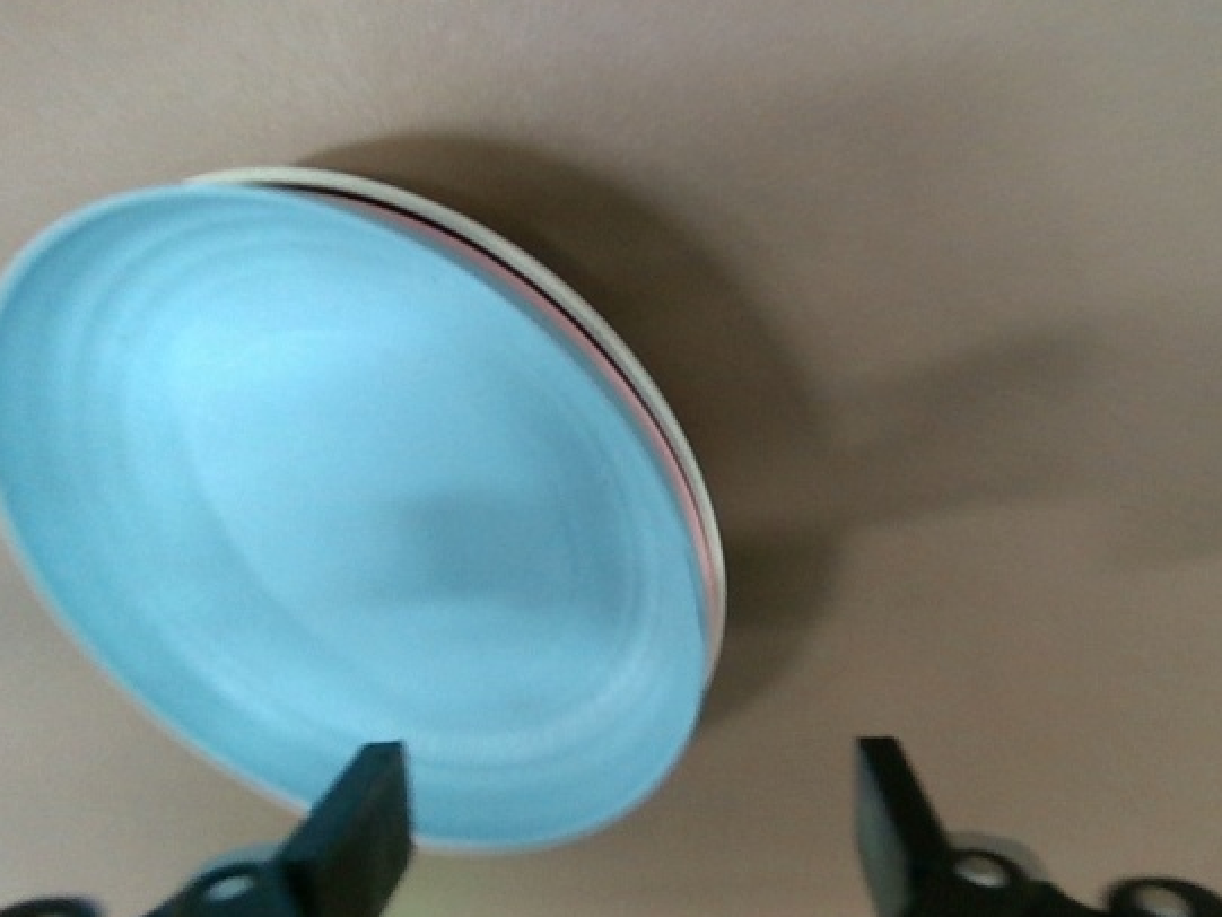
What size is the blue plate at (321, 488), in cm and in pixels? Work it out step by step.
True size ≈ 20.6 cm
Edge pixels: (6, 274), (681, 748)
Apparent size = √((681 − 6)² + (748 − 274)²) = 825 px
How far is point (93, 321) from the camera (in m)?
0.22
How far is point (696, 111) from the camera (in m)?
0.19
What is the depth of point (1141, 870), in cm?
26.6
